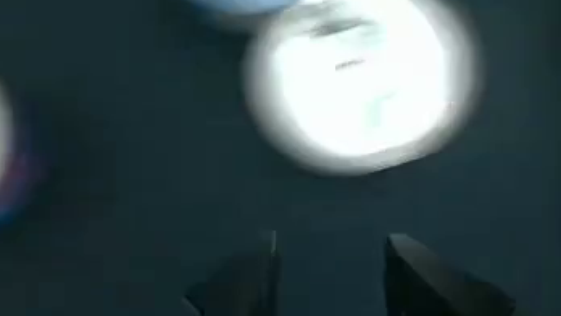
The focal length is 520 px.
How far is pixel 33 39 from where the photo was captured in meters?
0.260

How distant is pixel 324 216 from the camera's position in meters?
0.250

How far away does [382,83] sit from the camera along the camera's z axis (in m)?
0.217

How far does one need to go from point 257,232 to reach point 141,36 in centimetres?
11.3

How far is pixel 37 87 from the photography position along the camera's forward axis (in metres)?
0.257

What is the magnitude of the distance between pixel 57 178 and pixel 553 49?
0.840 feet

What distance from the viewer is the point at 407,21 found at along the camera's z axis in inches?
8.71

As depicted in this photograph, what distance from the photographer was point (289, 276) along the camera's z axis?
0.246 m

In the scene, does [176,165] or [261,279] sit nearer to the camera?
[261,279]

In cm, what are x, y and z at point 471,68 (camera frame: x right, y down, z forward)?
(9.7, -4.5, 26.2)

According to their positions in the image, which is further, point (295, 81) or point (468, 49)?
point (468, 49)

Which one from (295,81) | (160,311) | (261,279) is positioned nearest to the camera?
(261,279)

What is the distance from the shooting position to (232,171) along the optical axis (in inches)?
9.95

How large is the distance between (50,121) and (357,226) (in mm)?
157

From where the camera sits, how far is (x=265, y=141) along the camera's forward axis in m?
0.255

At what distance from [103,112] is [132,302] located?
0.092 meters

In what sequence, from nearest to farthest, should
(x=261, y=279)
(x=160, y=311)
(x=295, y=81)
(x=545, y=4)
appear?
(x=261, y=279), (x=295, y=81), (x=160, y=311), (x=545, y=4)

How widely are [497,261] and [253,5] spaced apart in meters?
0.166

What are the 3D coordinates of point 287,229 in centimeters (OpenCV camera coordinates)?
(0.4, 3.4, 24.9)

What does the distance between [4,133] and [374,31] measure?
0.527 ft

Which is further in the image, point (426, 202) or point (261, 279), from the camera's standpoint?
point (426, 202)

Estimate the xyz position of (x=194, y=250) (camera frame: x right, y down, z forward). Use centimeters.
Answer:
(-4.1, 4.4, 24.7)

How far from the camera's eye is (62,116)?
0.836 feet
